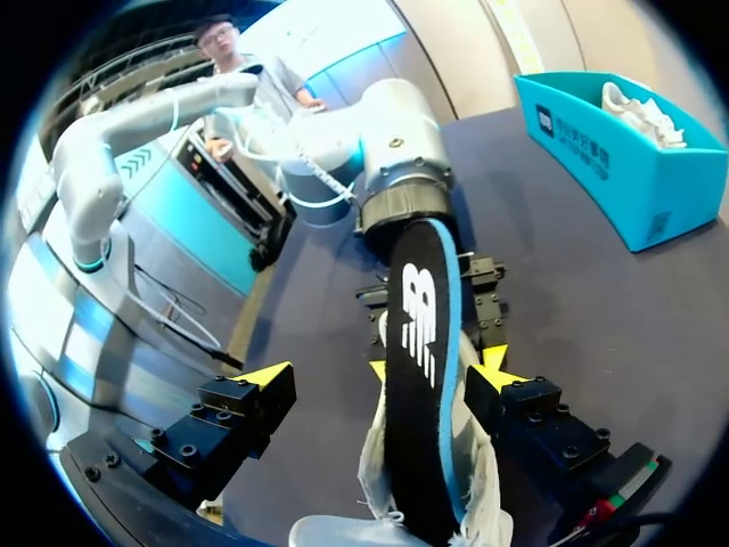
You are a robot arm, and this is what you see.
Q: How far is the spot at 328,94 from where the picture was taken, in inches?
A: 57.1 inches
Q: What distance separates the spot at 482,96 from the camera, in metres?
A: 1.262 metres
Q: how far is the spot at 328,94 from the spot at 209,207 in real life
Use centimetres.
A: 162.1 centimetres
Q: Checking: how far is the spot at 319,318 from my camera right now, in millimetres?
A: 359 millimetres
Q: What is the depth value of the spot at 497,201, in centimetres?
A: 32.2 centimetres
